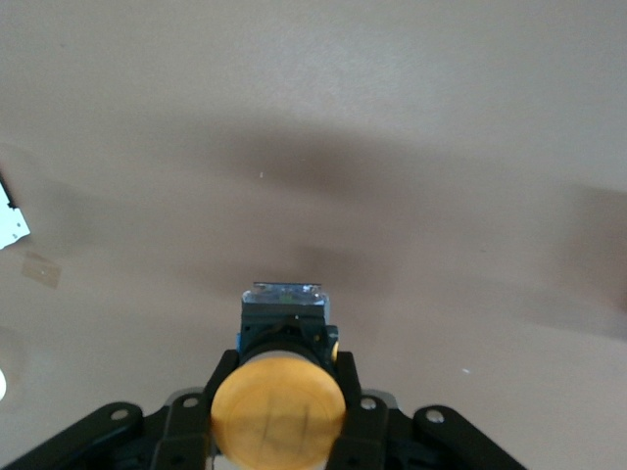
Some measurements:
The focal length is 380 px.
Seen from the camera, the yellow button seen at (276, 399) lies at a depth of 10.8 cm.
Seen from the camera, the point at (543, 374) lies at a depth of 30.5 cm.
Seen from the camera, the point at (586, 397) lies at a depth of 31.0 cm.
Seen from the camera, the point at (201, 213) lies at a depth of 27.5 cm.
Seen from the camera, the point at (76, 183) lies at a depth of 27.1 cm.
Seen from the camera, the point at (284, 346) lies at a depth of 12.8 cm.
